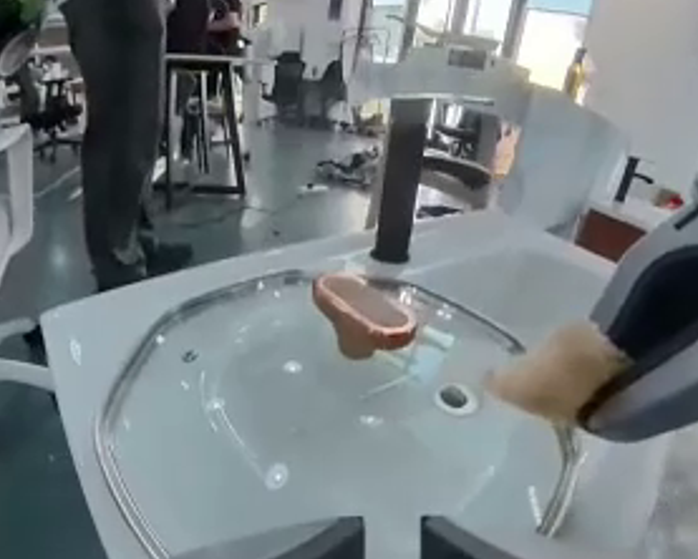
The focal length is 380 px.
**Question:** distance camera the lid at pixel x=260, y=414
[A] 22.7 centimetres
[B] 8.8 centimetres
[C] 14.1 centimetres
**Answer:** [A]

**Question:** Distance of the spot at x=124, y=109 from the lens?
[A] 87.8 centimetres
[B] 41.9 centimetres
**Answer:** [A]

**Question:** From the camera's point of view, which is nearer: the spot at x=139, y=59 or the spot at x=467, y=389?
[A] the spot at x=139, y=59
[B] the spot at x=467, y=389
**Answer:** [B]

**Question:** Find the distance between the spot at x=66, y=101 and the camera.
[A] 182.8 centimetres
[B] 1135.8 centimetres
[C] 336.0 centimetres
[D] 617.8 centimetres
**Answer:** [C]

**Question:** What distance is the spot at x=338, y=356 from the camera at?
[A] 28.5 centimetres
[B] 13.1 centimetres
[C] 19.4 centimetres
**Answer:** [A]

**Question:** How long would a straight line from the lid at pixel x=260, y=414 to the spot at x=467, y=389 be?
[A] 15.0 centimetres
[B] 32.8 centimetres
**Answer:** [A]

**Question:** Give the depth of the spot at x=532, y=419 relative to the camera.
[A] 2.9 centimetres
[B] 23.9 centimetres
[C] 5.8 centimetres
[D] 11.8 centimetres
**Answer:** [B]

